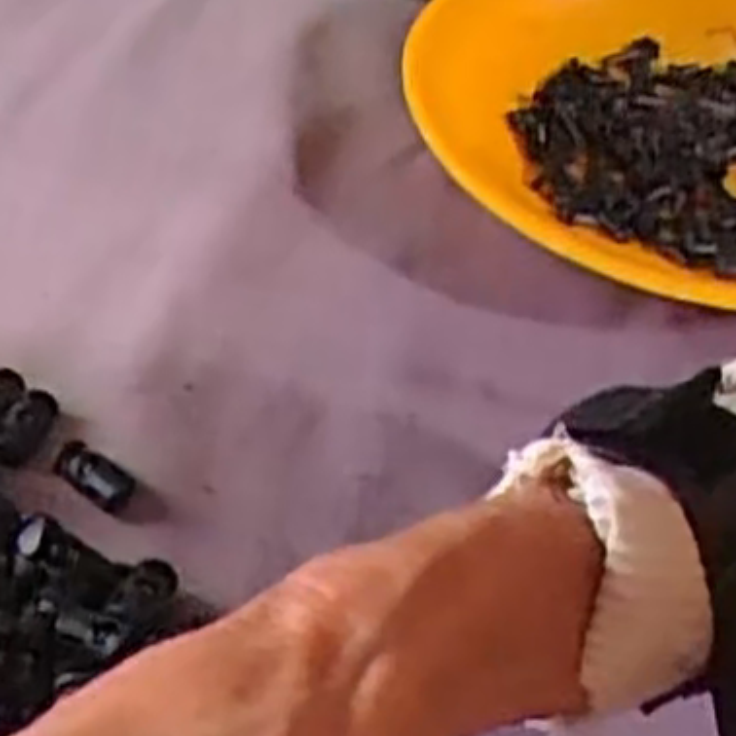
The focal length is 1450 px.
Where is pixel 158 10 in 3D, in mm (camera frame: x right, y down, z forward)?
(-96, -164, 661)

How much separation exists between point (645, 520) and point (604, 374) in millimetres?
276

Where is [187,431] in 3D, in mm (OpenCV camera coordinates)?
(-60, 21, 483)

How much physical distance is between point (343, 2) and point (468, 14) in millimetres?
86

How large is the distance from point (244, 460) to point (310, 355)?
0.053 metres

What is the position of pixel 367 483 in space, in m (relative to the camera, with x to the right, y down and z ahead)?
(0.000, 0.038, 0.482)

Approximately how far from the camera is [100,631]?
396 millimetres

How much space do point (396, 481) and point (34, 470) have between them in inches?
4.65

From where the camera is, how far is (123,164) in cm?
58.1

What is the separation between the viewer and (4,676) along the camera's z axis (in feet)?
1.222

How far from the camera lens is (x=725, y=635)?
28.1cm

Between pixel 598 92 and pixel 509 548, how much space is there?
0.423 meters

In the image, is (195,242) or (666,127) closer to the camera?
(195,242)

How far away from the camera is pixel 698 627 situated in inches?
10.77

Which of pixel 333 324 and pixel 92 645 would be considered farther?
pixel 333 324

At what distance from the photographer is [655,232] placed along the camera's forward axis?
57.8 centimetres

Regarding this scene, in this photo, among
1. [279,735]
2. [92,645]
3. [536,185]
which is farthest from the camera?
[536,185]

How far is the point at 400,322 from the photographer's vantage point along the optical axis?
533 mm

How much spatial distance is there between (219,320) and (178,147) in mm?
101

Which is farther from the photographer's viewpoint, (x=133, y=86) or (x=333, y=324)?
(x=133, y=86)

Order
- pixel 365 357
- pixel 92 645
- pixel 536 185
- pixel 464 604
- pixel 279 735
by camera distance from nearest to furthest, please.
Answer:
pixel 279 735 < pixel 464 604 < pixel 92 645 < pixel 365 357 < pixel 536 185

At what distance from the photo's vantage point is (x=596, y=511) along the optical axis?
260 mm

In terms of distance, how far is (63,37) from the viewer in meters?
0.635
